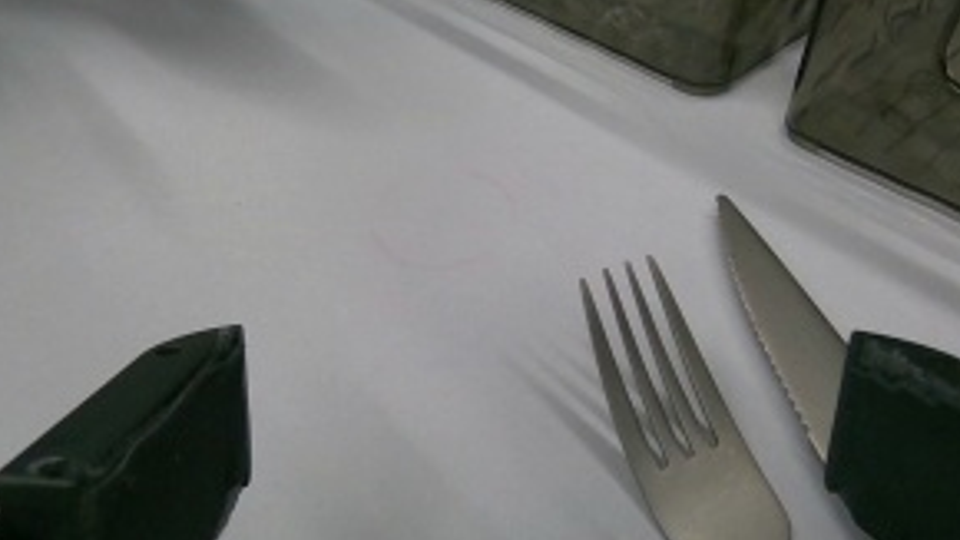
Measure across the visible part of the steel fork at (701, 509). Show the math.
Actual size ≈ 2.2 cm
Edge pixels: (662, 530), (762, 478)
Apparent size = √((762 − 662)² + (530 − 478)²) = 113 px
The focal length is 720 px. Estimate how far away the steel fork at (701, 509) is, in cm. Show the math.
Distance from the camera = focal length × actual size / apparent size = 720 × 2.2 / 113 = 14.0 cm
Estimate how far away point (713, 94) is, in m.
0.221
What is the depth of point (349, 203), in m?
0.202
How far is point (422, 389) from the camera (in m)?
0.157
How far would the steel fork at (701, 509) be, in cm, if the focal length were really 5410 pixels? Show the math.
Distance from the camera = focal length × actual size / apparent size = 5410 × 2.2 / 113 = 105.3 cm
